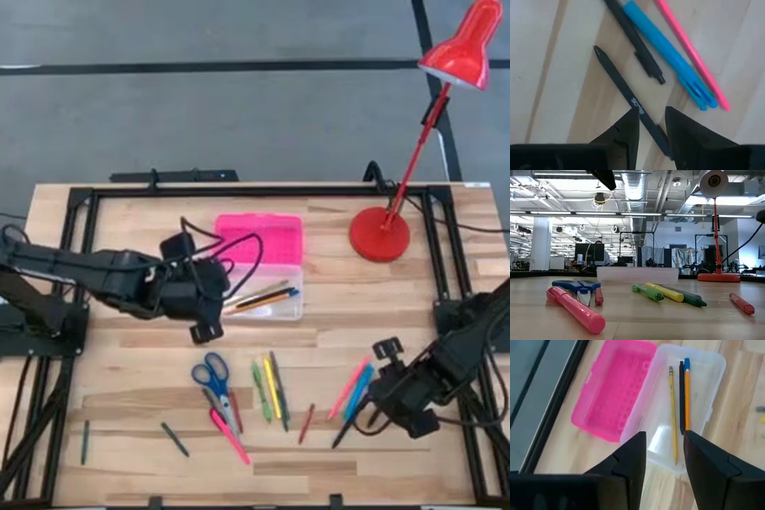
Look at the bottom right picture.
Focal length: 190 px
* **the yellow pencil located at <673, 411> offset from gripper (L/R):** 3.5 centimeters to the right
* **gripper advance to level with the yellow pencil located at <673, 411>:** 23.5 centimeters
